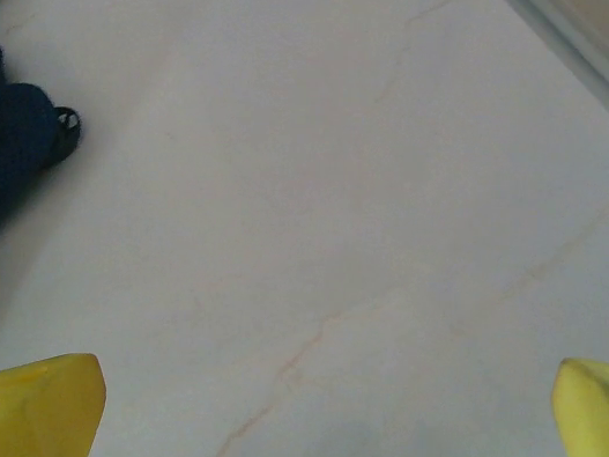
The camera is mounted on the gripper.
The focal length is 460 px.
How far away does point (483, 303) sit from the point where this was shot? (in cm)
19.0 cm.
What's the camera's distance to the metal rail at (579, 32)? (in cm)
26.9 cm.
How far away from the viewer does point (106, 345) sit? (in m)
0.193 m.
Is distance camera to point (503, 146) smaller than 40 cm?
Yes.
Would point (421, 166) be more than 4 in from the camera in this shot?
Yes.
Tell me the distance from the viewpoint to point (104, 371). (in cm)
18.9 cm.
